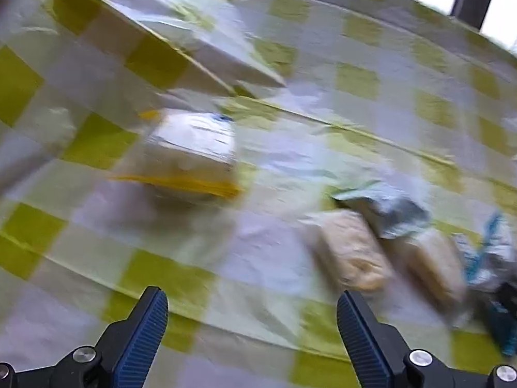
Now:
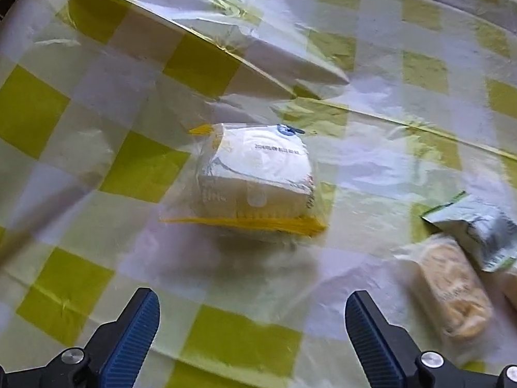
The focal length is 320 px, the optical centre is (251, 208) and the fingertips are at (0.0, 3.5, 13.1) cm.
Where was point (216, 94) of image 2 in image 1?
[166, 87]
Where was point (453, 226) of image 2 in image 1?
[357, 202]
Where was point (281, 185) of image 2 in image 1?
[207, 155]
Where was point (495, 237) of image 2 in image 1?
[396, 213]
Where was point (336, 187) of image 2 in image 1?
[258, 168]
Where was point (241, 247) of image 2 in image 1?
[173, 207]
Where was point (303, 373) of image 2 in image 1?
[216, 306]
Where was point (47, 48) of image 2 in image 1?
[31, 34]
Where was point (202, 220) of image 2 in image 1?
[142, 178]
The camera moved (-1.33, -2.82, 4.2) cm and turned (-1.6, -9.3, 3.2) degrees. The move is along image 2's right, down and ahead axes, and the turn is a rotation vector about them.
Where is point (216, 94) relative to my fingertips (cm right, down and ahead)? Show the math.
In image 1: (166, 87)
Lens distortion: too large to triangulate
Depth ≈ 26.2 cm
Right of the camera ≈ -3.0 cm
Down from the camera ≈ -9.8 cm
From the fingertips = (right, down, depth) - fingertips = (-3.0, -9.8, 26.2) - (0.0, 3.5, 13.1) = (-3.0, -13.3, 13.1) cm
Between the fingers? no
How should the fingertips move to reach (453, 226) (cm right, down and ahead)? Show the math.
In image 1: (357, 202)
Lens distortion: too large to triangulate
Depth ≈ 17.6 cm
Right of the camera ≈ 13.0 cm
Down from the camera ≈ 1.1 cm
From the fingertips = (right, down, depth) - fingertips = (13.0, 1.1, 17.6) - (0.0, 3.5, 13.1) = (13.0, -2.4, 4.5) cm
Between the fingers? no
